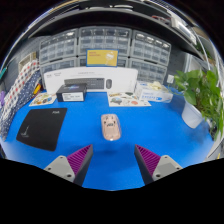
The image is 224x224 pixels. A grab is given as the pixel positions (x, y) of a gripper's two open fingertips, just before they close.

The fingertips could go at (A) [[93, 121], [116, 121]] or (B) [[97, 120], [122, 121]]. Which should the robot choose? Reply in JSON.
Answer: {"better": "B", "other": "finger_hits_object"}

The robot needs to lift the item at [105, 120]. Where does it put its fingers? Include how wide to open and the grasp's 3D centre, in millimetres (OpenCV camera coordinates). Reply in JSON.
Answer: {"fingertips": [[98, 125], [120, 120]], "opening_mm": 84, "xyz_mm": [-8, 38, 301]}

